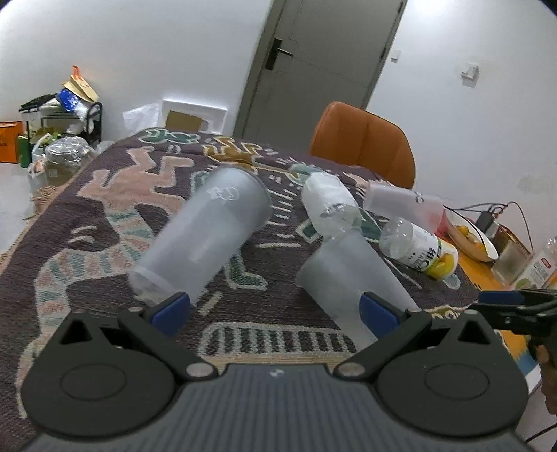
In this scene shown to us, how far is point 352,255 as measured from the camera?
0.218 m

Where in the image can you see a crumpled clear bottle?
(329, 205)

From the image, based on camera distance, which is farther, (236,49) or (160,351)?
(236,49)

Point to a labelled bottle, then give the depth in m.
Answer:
(420, 249), 0.324 m

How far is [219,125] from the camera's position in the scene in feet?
5.272

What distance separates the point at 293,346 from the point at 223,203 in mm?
141

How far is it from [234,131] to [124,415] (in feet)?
5.931

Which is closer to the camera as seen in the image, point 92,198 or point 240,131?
point 92,198

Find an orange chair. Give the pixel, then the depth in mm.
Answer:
[364,143], 887 mm

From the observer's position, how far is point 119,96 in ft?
4.406

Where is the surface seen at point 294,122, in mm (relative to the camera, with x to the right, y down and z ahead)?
(130, -767, 1696)

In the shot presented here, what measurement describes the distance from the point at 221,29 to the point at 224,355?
1.731 metres

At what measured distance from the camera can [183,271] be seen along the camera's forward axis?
0.615 feet

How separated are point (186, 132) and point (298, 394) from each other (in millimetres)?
579

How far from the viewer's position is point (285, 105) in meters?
1.608

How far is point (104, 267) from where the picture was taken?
0.206 metres

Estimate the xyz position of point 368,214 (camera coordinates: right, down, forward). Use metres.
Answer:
(0.171, -0.034, 0.459)

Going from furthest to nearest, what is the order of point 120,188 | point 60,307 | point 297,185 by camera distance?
1. point 297,185
2. point 120,188
3. point 60,307

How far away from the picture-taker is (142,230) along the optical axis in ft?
0.847

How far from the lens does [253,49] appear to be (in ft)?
4.397
